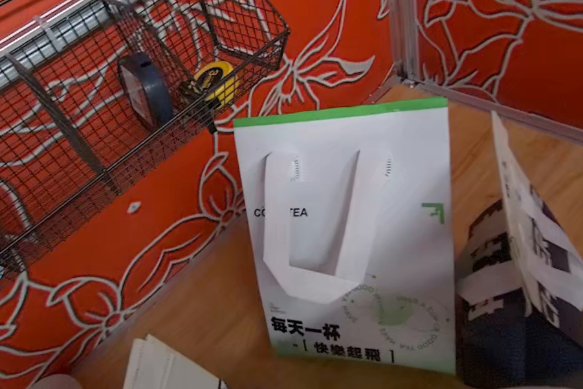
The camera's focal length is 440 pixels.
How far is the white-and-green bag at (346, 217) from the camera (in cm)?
43.6
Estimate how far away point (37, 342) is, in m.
0.598
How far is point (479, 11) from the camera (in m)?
0.709
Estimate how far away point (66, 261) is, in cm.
58.4
